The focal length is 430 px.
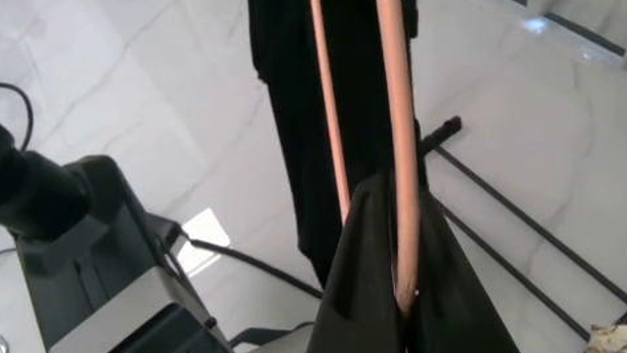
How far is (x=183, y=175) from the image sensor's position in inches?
58.83

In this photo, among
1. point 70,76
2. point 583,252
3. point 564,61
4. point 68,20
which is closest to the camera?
point 583,252

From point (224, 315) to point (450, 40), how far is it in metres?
1.241

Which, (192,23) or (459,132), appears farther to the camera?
(192,23)

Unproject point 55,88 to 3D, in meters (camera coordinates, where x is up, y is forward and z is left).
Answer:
(0.371, 1.943, 1.092)

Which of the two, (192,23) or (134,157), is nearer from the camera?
(134,157)

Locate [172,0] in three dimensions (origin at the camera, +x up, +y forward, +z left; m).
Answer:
(0.823, 2.126, 0.653)

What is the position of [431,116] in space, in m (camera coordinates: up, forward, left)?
(0.199, 1.414, -0.394)

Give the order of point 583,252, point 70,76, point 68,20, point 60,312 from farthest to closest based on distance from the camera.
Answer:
point 68,20 → point 70,76 → point 583,252 → point 60,312

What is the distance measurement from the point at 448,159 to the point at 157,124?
3.504ft

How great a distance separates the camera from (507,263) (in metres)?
1.071

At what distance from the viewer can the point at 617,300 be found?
0.960m

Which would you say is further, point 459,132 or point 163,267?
point 459,132

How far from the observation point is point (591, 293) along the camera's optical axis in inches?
38.69

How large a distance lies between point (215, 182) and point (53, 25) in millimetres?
1439

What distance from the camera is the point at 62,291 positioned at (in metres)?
0.488

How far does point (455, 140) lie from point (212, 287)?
33.77 inches

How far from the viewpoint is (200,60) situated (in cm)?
182.7

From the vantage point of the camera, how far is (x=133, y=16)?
6.972ft

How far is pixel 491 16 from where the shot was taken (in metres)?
1.623

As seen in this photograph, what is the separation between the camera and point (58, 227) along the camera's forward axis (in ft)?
1.690

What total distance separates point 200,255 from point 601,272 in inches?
43.16

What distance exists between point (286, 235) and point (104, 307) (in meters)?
0.824
